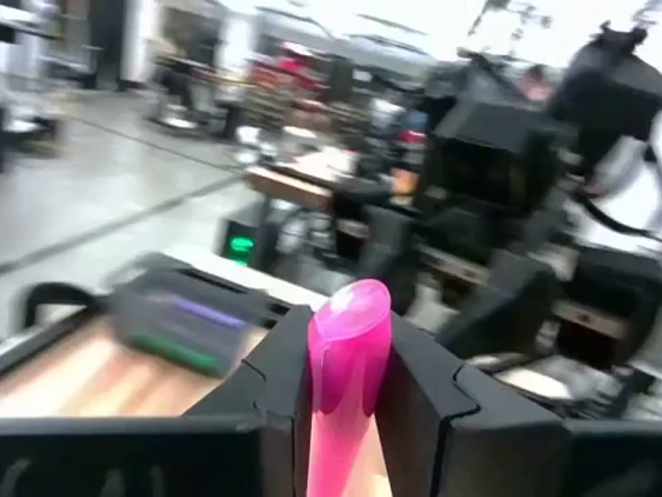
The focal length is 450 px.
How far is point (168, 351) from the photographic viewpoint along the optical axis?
1.850 feet

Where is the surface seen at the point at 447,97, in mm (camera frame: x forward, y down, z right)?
(555, -184, 142)

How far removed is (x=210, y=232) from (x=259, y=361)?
3.322 meters

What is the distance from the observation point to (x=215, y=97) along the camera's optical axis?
5.182 meters

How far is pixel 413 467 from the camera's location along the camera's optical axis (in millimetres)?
73

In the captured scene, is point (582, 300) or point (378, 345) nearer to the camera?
point (378, 345)

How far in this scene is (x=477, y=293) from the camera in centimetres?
22.4

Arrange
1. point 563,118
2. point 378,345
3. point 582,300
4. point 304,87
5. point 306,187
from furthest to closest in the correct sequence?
point 304,87
point 306,187
point 563,118
point 582,300
point 378,345

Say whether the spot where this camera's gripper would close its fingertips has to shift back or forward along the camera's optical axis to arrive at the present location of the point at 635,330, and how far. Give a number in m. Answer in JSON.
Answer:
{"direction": "forward", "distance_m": 0.102}

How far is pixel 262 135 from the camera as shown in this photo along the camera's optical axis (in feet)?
16.667

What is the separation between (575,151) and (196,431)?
0.287m

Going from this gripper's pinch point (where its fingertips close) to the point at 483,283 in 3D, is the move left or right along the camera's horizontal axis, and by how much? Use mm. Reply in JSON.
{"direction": "right", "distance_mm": 72}

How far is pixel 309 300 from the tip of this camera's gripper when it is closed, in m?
0.729

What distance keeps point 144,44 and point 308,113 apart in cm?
230.9

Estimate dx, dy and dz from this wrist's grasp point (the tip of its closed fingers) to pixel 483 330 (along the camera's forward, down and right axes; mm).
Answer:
(109, 19, 69)

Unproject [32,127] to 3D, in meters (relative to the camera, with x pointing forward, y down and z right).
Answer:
(3.746, -1.058, -2.616)

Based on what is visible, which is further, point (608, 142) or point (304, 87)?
point (304, 87)

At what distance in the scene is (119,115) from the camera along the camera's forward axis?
5555 mm

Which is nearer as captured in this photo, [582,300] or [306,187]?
[582,300]

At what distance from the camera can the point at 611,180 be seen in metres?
0.287

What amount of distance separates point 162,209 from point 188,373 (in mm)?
3156

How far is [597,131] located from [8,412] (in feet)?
1.798

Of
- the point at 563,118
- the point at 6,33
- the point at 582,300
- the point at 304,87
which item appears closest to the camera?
the point at 582,300

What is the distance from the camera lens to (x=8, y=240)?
2364 millimetres

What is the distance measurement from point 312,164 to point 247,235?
1.473ft

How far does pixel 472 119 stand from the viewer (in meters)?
0.242

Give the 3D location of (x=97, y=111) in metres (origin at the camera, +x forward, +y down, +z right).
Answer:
(5.392, -1.711, -2.914)
